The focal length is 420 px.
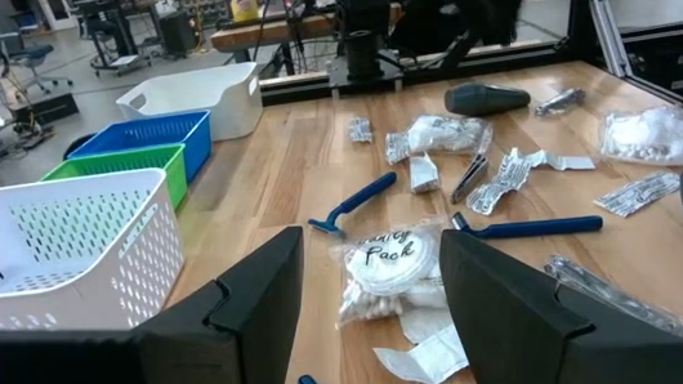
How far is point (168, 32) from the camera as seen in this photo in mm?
3553

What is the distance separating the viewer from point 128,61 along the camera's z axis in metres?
3.69

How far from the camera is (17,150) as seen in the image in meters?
3.04

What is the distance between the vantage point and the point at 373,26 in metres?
0.65

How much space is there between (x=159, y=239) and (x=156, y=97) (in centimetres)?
46.8

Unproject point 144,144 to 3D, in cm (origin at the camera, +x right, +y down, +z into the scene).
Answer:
(-28.5, -6.8, 59.9)

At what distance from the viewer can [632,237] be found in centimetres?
29.1

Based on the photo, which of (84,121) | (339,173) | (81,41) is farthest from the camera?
(81,41)

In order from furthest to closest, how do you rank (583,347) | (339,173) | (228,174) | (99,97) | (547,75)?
(99,97)
(547,75)
(228,174)
(339,173)
(583,347)

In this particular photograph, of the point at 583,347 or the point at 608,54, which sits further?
the point at 608,54

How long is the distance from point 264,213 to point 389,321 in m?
0.17

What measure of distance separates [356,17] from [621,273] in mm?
515

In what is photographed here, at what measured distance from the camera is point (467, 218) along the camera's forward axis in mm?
339

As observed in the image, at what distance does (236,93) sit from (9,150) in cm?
339.7

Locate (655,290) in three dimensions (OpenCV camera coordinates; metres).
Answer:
(0.188, 0.059, 0.250)

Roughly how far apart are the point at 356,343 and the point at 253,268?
0.615 ft

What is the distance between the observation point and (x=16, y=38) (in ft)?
11.39

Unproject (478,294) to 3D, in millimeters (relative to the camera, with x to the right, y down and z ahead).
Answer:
(28, 21, 86)

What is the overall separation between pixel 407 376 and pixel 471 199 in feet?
0.60

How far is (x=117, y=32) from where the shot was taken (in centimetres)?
367.0

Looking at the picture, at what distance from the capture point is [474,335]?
0.09 meters

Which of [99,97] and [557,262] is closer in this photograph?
[557,262]

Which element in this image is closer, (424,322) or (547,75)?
(424,322)
